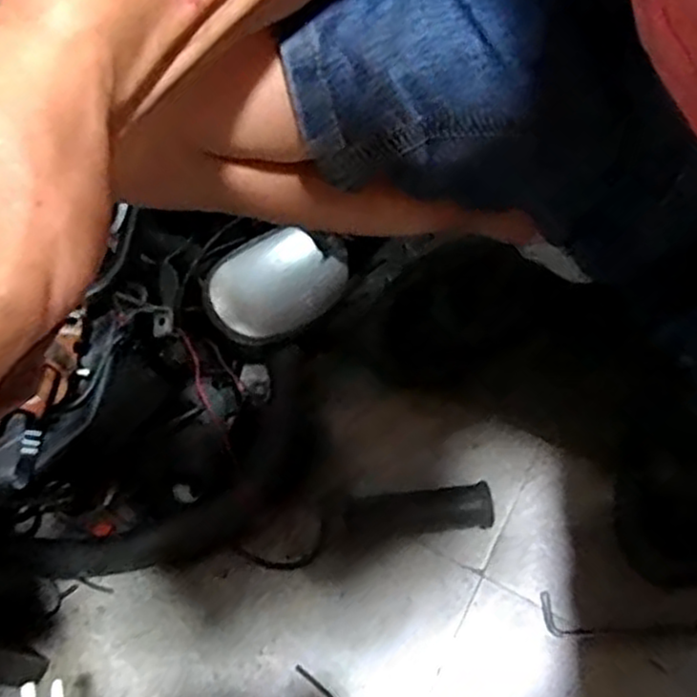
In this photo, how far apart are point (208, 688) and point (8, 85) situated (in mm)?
472

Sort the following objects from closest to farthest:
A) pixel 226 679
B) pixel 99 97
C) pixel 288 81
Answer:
pixel 99 97
pixel 288 81
pixel 226 679

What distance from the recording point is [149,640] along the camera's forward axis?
1.845 feet

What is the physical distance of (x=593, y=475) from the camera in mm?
623

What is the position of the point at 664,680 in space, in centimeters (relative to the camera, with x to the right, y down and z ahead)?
(23.7, 25.0, 55.9)

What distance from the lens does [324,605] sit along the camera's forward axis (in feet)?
1.894

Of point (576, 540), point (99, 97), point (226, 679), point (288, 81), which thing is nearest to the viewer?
point (99, 97)

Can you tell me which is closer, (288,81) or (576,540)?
(288,81)

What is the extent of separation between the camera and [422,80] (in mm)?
350

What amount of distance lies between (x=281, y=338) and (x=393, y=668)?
0.894ft

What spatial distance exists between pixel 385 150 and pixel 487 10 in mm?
85

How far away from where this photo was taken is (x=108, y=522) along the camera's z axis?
1.971 ft

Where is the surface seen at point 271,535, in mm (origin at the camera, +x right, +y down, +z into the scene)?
(-62, 151, 600)

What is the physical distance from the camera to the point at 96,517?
599 millimetres

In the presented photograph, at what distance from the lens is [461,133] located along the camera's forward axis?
1.195 feet

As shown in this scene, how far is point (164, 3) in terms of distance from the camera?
237 millimetres

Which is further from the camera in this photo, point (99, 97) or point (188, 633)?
point (188, 633)

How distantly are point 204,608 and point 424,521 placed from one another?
7.15 inches

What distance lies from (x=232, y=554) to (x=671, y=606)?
1.133 feet

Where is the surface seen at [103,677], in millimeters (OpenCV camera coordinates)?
(-181, 244, 550)

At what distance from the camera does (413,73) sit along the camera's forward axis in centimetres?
34.8

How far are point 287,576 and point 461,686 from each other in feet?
0.504
